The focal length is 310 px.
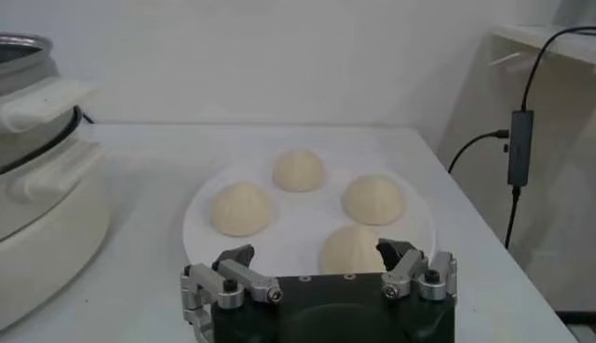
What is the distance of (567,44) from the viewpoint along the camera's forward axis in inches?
16.25

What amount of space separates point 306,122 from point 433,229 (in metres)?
0.397

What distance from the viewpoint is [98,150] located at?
1.025ft

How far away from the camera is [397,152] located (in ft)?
1.949

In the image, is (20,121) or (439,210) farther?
(439,210)

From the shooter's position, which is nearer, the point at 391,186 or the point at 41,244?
the point at 41,244

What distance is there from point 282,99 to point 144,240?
15.77 inches

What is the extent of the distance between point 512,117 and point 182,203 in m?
0.519

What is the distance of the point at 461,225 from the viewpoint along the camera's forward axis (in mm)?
423

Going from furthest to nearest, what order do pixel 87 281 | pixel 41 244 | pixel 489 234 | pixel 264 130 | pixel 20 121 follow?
pixel 264 130
pixel 489 234
pixel 87 281
pixel 41 244
pixel 20 121

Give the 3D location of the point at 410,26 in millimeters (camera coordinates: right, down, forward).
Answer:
(206, -283, 574)

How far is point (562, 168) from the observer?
575mm

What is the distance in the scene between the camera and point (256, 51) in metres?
0.597

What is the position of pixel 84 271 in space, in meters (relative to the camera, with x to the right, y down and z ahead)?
(-0.245, 0.107, 0.343)

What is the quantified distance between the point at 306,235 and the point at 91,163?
0.813 feet

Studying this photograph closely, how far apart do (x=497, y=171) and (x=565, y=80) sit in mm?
219

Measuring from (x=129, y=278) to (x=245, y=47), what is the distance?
451 millimetres

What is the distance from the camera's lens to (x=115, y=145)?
59.8 cm

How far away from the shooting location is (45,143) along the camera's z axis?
0.897 ft

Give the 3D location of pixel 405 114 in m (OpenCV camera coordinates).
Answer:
(0.234, -0.140, 0.683)

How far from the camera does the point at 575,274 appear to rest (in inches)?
28.22

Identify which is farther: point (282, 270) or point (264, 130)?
point (264, 130)

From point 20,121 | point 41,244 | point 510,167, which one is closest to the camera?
point 20,121
